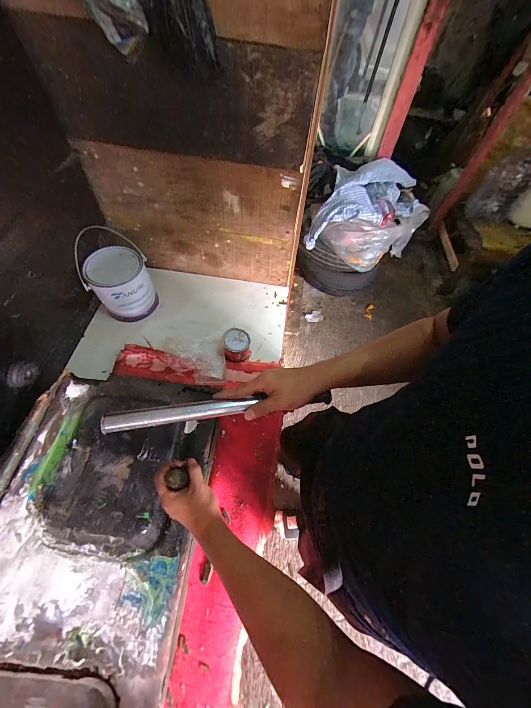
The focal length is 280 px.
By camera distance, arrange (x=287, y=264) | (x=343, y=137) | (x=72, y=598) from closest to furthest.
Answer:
1. (x=72, y=598)
2. (x=287, y=264)
3. (x=343, y=137)

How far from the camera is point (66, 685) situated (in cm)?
41.0

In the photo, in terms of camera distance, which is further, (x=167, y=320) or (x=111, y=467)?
(x=167, y=320)

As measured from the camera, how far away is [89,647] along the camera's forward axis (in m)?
0.423

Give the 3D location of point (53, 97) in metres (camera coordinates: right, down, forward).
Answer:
(-0.426, -0.516, 0.557)

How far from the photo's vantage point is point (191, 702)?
0.445m

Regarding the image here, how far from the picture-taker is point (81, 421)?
58.3 centimetres

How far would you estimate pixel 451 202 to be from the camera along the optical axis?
5.435ft

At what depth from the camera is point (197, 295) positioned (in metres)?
0.862

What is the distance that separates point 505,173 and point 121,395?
210.6cm

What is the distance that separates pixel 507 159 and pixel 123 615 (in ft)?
7.590

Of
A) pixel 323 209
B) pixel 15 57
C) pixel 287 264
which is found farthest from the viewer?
pixel 323 209

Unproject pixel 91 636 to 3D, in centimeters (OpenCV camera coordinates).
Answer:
(-27.0, 43.8, 43.0)

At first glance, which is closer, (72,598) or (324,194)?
(72,598)

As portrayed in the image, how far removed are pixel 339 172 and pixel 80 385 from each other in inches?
58.33

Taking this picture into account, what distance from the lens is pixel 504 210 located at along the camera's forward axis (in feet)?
5.043

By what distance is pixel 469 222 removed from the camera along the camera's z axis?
164.5 cm

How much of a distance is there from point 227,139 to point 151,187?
22.3 centimetres

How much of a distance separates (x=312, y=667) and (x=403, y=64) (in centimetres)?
219.4

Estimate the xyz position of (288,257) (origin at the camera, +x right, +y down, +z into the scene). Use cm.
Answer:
(6.9, -28.3, 81.0)

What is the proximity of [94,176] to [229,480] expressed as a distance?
797 mm

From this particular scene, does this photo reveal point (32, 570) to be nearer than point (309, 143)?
Yes

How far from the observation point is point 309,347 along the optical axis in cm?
158.5
